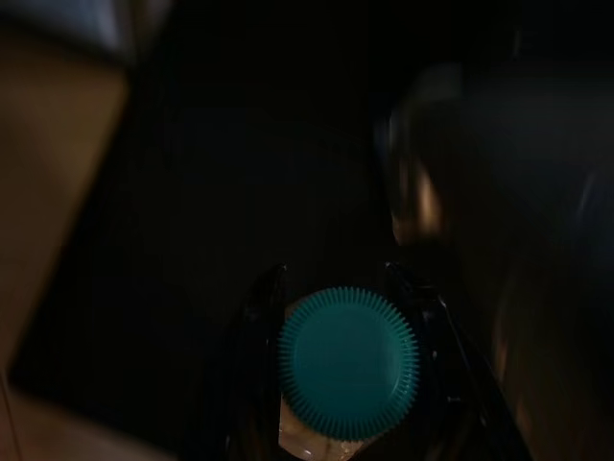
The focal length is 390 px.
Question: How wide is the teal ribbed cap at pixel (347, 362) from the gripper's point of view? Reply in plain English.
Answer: About 2.7 cm, judging by the image.

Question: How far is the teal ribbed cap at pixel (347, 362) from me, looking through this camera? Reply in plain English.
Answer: It's about 7.6 cm away.

